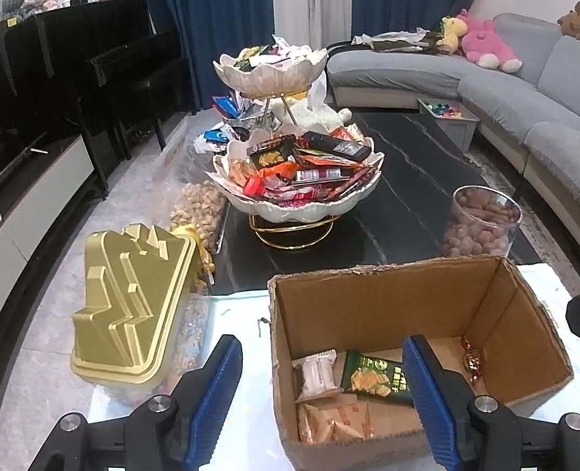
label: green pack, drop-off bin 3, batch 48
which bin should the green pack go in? bin 3
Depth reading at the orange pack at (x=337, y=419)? roughly 285 millimeters
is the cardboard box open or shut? open
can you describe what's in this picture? a gripper is over an open cardboard box with a few packets in it, next to a dark table holding a tiered snack bowl, with a grey sofa behind.
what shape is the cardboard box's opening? roughly rectangular
